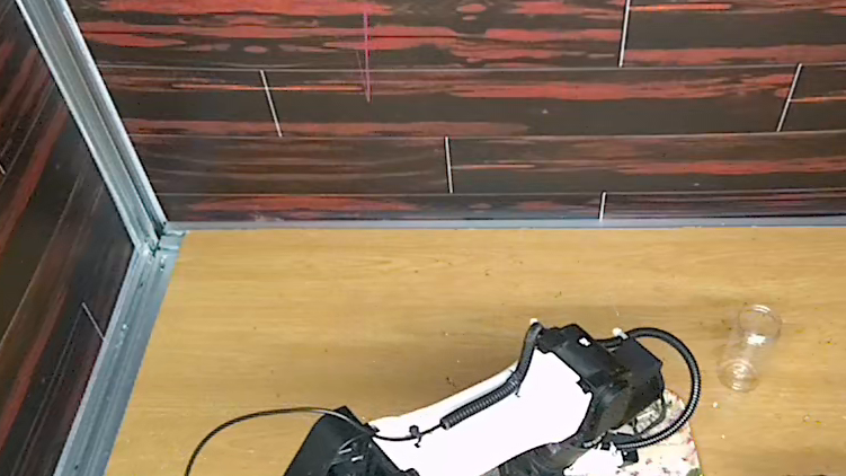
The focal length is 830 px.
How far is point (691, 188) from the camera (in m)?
1.203
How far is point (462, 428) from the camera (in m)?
0.567
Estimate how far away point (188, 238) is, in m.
1.212
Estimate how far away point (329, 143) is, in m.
1.127
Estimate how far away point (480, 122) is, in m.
1.092
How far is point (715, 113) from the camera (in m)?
1.083
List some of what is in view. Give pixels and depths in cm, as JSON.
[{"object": "clear plastic candy jar", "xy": [754, 328], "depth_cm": 99.8}]
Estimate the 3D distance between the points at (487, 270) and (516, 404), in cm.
58.2
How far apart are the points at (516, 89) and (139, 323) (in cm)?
60.6
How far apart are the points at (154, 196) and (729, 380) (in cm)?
85.8
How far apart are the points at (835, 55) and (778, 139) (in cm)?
13.6
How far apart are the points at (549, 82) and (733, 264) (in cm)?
37.3
